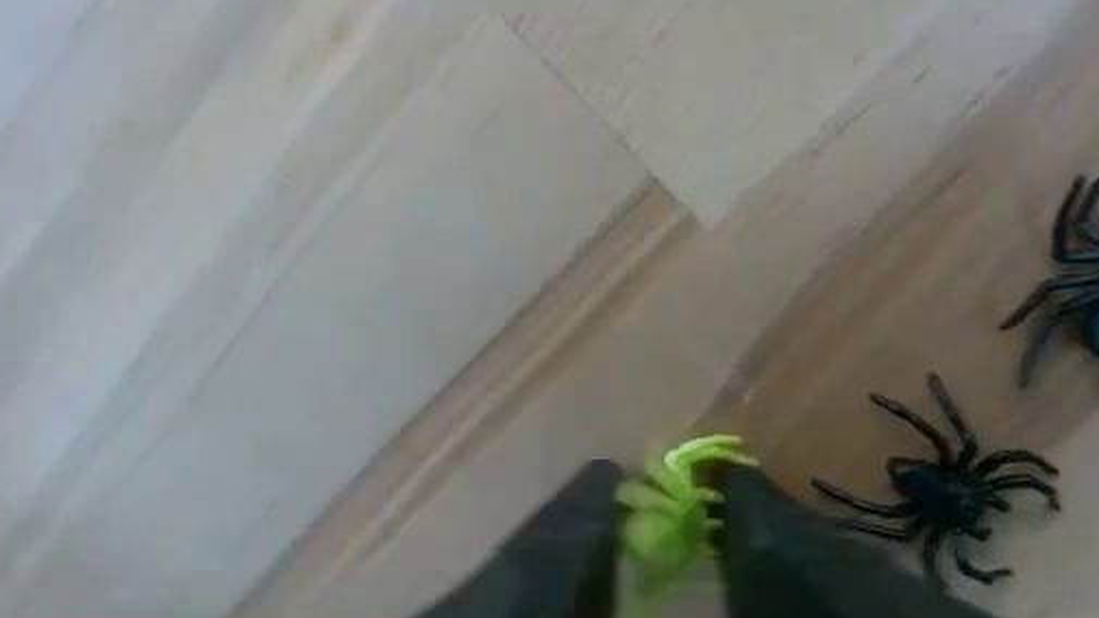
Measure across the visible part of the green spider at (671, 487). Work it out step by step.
Physical span: about 1.4 cm
Endpoints: (649, 457), (708, 536)
Span in pixels = sqrt((708 - 649)^2 + (536 - 457)^2) = 99 px
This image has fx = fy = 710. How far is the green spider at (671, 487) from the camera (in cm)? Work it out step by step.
Distance = focal length * physical span / span in pixels = 710 * 1.4 / 99 = 10.0 cm
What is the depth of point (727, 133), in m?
0.09
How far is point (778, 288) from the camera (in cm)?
9.4
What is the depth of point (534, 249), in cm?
9.7
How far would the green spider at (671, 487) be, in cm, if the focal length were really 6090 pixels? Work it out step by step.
Distance = focal length * physical span / span in pixels = 6090 * 1.4 / 99 = 86.1 cm
